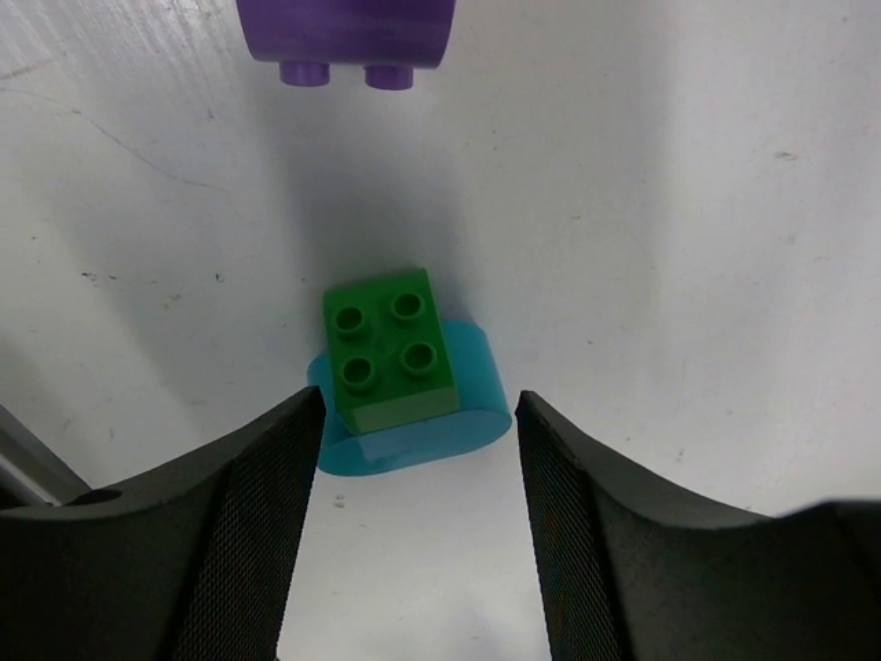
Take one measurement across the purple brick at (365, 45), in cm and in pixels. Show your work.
Physical span: about 3.2 cm
Edge pixels: (247, 45), (446, 45)
Span in the image = 446 - 247 = 199 px
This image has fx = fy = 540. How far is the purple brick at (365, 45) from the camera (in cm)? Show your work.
Depth = focal length * physical span / span in the image = 540 * 3.2 / 199 = 8.7 cm
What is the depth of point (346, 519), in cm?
24.4
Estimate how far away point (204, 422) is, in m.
0.198
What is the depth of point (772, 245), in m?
0.192
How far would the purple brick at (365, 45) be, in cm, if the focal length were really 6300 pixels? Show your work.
Depth = focal length * physical span / span in the image = 6300 * 3.2 / 199 = 101.3 cm
